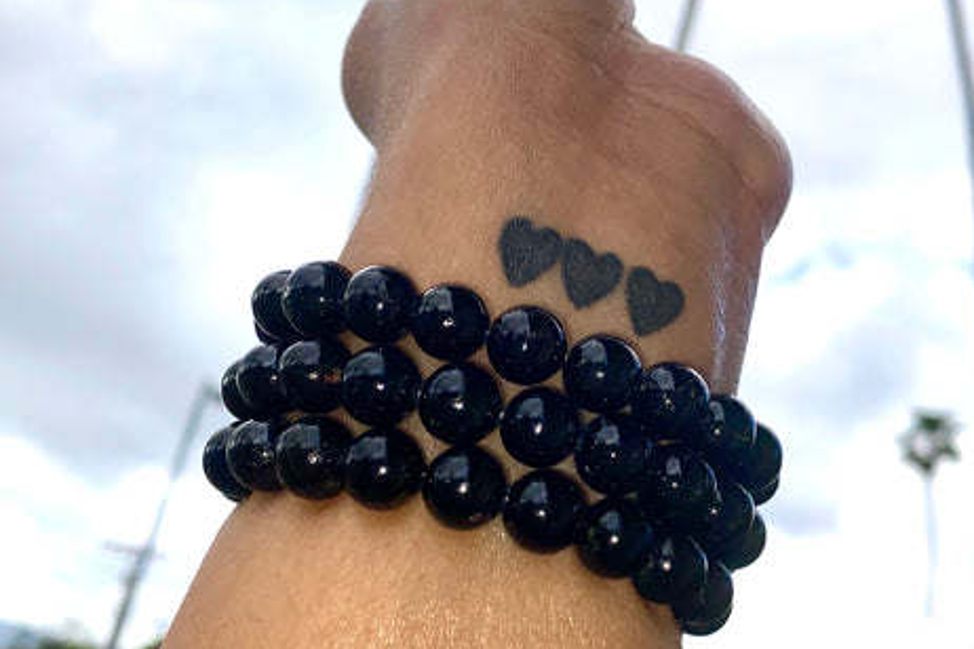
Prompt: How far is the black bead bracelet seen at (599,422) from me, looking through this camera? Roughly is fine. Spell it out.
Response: twenty-two centimetres

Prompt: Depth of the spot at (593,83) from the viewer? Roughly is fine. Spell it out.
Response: twenty-four centimetres

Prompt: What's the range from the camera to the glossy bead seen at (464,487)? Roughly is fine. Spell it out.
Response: twenty-one centimetres

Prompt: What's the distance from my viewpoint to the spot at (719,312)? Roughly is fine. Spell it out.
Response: twenty-four centimetres

